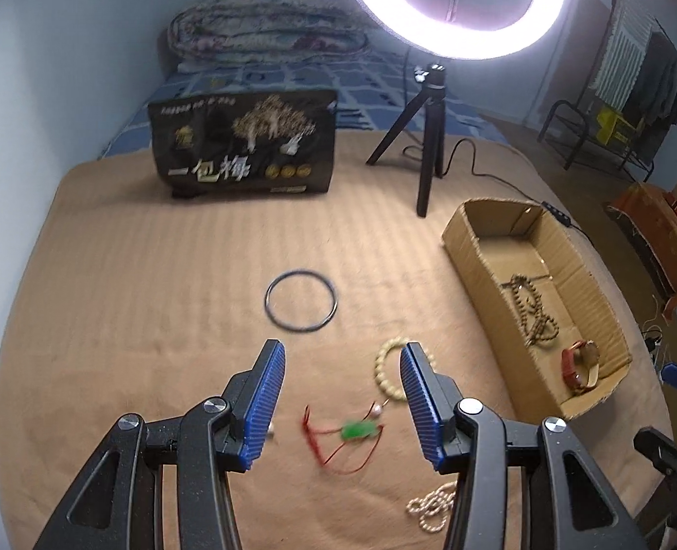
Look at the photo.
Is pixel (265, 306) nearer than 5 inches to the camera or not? No.
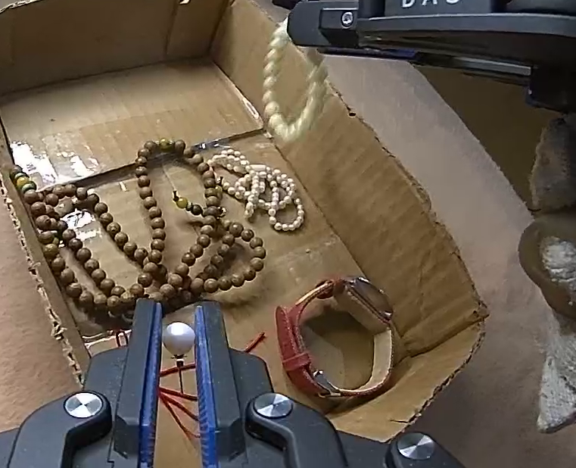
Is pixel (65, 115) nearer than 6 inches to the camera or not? No.
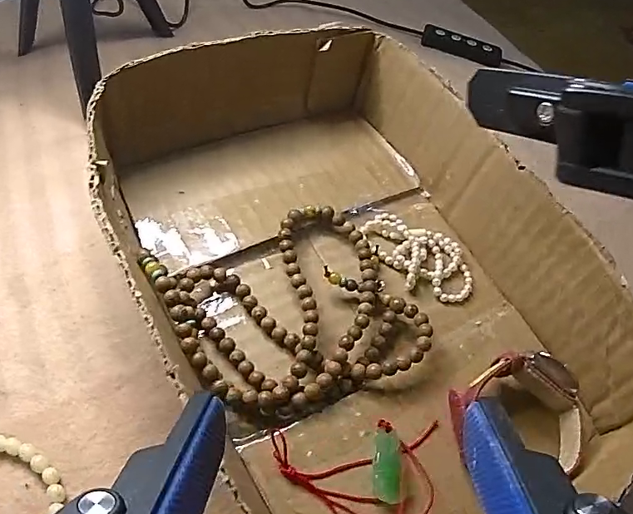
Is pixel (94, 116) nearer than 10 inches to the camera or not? Yes.
